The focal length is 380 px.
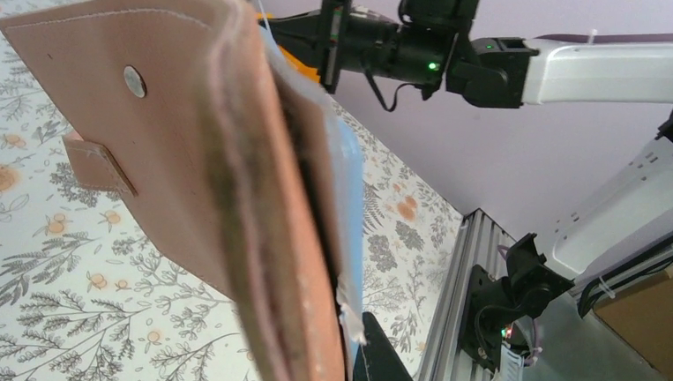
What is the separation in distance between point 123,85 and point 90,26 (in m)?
0.015

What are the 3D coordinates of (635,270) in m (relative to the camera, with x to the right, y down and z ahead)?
(0.606, 0.162, 0.768)

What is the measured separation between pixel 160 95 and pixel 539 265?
545 mm

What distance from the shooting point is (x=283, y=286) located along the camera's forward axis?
0.055 meters

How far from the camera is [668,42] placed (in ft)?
1.171

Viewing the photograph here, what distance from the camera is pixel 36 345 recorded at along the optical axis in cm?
27.2

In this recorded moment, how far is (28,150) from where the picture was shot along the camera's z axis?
36.2 centimetres

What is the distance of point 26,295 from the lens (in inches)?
11.32

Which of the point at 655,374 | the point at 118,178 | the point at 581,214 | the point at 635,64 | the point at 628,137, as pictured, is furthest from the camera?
the point at 655,374

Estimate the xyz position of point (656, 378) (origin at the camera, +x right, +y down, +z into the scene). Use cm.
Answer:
(69.3, 40.8, 82.0)

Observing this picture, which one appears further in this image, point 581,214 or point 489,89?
point 581,214

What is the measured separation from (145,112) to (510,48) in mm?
372

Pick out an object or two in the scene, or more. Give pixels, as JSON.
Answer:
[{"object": "card holder", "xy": [213, 160]}]

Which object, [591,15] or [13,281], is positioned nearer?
[13,281]

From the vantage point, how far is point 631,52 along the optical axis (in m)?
0.357

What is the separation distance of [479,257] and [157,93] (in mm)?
726

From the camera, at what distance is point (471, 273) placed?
0.665 meters

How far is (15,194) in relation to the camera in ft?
1.082
